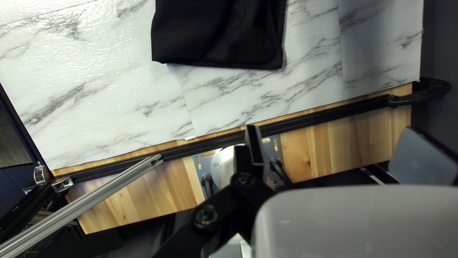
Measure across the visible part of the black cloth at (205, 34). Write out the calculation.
Real span ≈ 22.9 cm
Edge pixels: (151, 34), (283, 34)
Span in pixels = 283 - 151 = 132 px
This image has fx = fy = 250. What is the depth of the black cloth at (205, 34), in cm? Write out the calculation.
Distance from the camera = focal length · real span / span in pixels = 250 · 22.9 / 132 = 43.4 cm
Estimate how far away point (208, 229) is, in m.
0.09
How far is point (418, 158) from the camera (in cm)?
12.9
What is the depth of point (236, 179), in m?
0.11
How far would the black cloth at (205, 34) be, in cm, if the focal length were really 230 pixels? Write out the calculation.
Distance from the camera = focal length · real span / span in pixels = 230 · 22.9 / 132 = 39.9 cm
